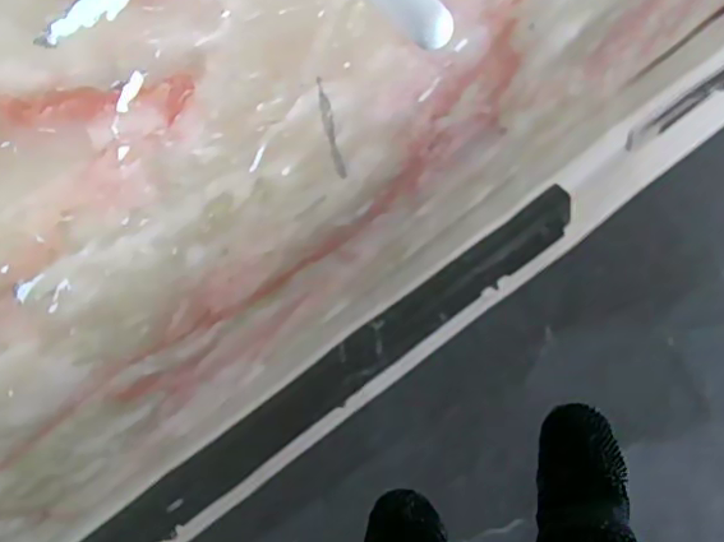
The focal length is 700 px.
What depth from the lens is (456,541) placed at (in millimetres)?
534

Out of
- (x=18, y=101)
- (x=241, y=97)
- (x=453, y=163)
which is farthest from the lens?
(x=453, y=163)

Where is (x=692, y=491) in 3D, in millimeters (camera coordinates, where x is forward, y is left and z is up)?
(526, -268, -178)

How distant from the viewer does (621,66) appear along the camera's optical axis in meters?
0.619

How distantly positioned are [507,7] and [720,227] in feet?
1.107

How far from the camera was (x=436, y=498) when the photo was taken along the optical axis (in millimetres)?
549

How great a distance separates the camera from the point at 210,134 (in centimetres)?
31.0

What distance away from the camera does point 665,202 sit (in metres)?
0.624

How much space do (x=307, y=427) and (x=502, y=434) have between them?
6.45 inches

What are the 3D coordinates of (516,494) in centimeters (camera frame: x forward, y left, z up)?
(54.2, -12.6, -18.1)

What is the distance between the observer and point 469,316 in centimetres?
60.6

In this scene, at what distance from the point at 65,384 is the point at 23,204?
0.502 feet

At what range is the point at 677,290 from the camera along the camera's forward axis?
591 mm

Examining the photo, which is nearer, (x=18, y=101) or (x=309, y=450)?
(x=18, y=101)

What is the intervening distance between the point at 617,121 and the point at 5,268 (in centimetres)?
54.7

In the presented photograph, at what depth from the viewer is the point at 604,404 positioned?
22.10 inches

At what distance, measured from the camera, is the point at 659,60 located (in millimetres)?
676

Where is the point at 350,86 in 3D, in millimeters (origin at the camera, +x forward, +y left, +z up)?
(355, 4, 89)

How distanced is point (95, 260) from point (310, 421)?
11.93 inches

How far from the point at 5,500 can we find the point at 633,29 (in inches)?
22.60

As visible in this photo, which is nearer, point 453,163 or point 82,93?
point 82,93

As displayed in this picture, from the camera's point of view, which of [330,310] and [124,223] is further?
[330,310]

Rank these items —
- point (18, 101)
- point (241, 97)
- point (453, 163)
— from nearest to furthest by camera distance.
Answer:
point (18, 101)
point (241, 97)
point (453, 163)
